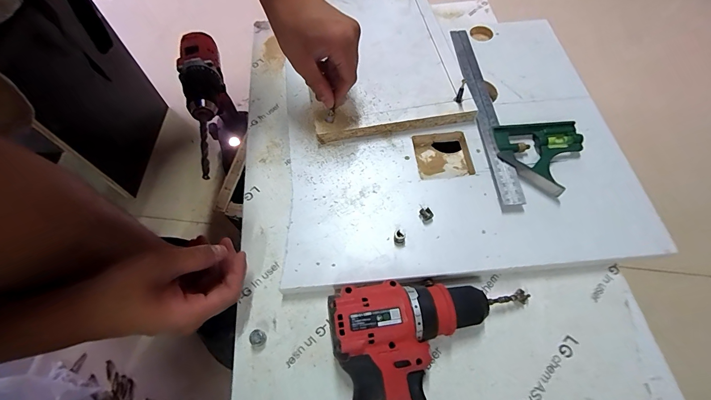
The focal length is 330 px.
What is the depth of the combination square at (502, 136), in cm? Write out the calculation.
Edge pixels: (462, 29), (514, 206)
Actual size ≈ 24.2 cm
Size in pixels = √((514 - 462)² + (206 - 29)²) = 184 px
Distance = focal length × actual size / size in pixels = 330 × 24.2 / 184 = 43.4 cm
